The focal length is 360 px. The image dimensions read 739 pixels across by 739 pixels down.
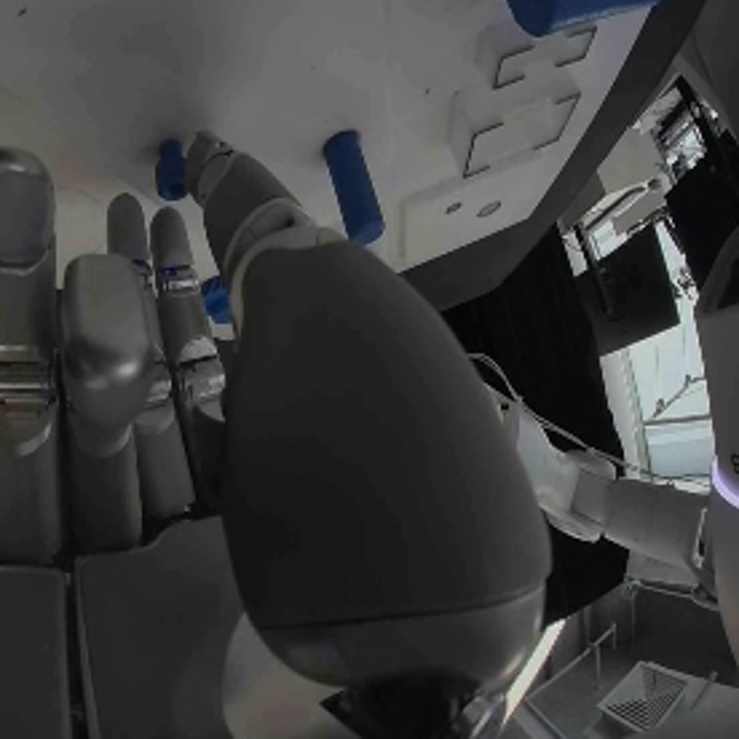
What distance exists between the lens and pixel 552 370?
1492 mm

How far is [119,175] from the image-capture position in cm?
9.9

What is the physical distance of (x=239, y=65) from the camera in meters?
0.08

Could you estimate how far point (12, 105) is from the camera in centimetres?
5.9

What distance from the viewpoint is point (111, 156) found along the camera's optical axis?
89mm

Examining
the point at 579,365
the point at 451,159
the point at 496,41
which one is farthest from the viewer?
the point at 579,365

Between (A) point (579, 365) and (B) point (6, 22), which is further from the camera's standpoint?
(A) point (579, 365)

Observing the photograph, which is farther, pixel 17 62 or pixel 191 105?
pixel 191 105

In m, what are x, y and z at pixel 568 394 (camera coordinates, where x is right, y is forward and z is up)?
(0.858, 1.488, -0.106)

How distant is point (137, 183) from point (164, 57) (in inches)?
2.10

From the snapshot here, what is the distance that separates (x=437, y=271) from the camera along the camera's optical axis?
18.06 inches

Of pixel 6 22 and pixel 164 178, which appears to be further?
pixel 164 178

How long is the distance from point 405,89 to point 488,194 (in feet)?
0.49

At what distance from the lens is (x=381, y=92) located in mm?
121

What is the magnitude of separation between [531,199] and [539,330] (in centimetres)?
126.9

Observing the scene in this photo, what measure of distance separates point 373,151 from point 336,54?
5.9 centimetres

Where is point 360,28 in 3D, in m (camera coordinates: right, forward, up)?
(0.002, 0.091, 0.082)

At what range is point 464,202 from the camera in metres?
0.27

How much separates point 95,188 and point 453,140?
0.600 ft

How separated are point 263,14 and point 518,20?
0.09m

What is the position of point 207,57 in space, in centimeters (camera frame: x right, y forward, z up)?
(-4.1, 7.6, 6.9)

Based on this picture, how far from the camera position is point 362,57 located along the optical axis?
102 mm

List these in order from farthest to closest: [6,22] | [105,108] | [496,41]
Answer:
1. [496,41]
2. [105,108]
3. [6,22]
